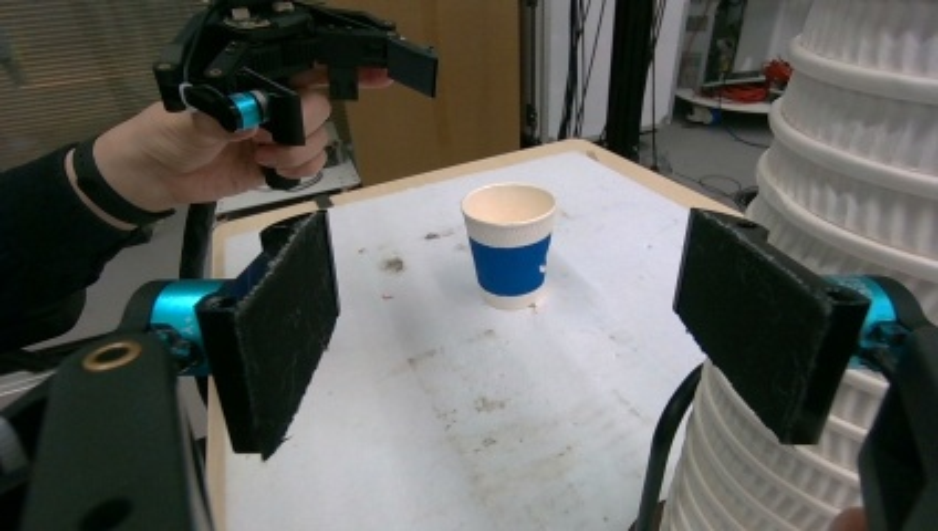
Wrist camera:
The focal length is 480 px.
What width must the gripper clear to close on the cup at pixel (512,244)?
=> Roughly 66 millimetres.
